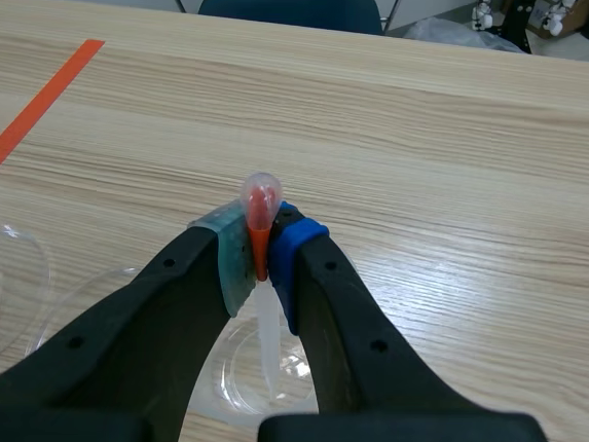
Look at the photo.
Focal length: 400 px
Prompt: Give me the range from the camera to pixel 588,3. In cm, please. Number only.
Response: 141.4

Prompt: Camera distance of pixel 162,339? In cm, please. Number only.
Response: 7.9

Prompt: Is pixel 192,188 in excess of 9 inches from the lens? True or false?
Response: true

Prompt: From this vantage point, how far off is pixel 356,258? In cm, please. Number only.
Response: 25.6

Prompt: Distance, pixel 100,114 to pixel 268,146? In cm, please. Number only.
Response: 14.6

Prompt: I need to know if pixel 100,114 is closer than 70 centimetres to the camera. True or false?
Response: true

